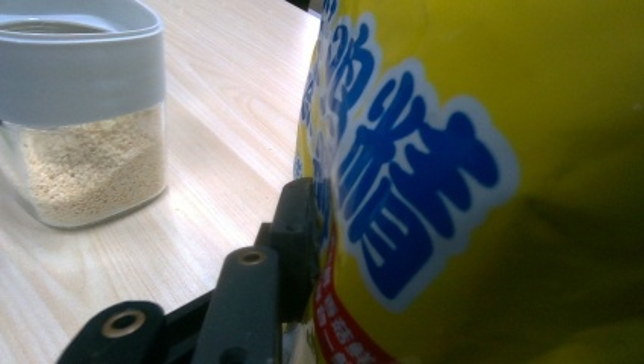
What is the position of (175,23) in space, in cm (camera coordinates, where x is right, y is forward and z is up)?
(-19.5, 43.8, 21.2)

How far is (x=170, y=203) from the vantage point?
211mm

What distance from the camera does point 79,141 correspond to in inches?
5.89

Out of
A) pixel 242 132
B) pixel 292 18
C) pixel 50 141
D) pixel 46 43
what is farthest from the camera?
pixel 292 18

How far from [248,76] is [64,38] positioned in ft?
0.881

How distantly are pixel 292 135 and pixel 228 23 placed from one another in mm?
287

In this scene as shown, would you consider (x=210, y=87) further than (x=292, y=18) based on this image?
No

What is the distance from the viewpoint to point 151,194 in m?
0.205

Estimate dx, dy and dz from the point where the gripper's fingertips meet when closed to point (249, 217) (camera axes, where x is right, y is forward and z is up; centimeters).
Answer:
(-5.6, 10.8, -1.7)

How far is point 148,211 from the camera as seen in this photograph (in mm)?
202

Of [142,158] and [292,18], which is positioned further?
[292,18]

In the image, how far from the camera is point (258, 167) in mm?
263

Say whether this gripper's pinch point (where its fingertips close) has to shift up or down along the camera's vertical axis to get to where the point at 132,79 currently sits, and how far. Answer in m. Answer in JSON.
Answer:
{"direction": "up", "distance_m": 0.051}

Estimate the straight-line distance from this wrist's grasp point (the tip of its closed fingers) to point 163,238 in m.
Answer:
0.130

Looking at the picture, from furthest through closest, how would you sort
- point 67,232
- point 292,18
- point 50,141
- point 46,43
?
point 292,18 > point 67,232 > point 50,141 > point 46,43

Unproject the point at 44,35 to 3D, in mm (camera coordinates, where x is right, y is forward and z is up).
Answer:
(-97, 115, 51)

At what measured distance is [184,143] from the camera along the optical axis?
0.260 meters

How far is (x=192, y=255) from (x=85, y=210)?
60 mm

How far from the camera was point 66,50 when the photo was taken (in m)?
0.119

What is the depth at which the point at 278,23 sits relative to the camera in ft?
1.801

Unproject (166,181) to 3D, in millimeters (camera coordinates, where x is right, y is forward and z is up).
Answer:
(-102, 218, 0)

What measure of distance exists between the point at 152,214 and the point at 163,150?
4.0cm

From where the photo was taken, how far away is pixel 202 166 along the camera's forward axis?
0.246m

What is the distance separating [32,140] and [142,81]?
0.170ft

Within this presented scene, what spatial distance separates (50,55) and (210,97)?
20.6cm
